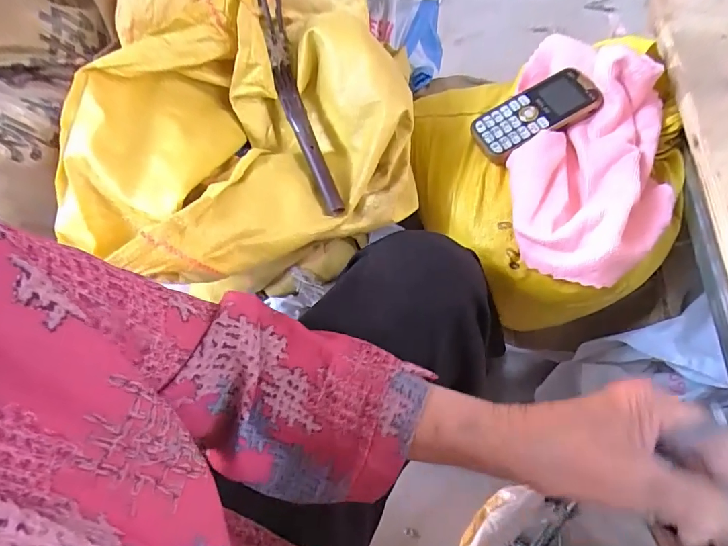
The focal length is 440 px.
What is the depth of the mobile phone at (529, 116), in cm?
46.2
